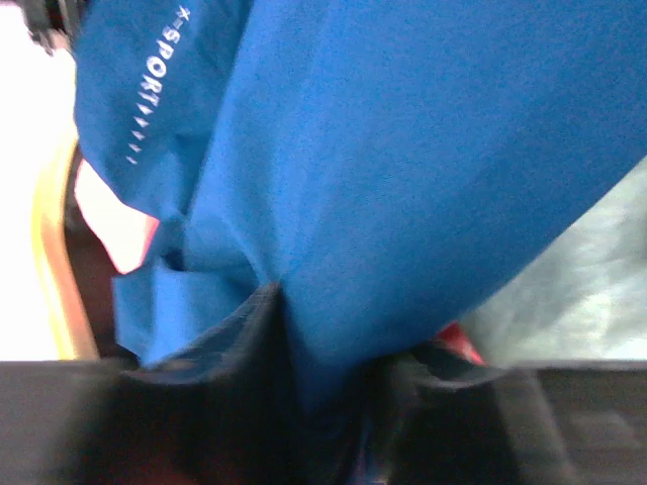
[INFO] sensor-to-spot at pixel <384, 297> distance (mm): 87
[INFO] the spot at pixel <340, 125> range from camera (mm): 95
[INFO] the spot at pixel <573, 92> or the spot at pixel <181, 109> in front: spot at pixel <573, 92>
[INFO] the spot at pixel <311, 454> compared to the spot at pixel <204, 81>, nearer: spot at pixel <311, 454>
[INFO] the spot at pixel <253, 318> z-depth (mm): 102
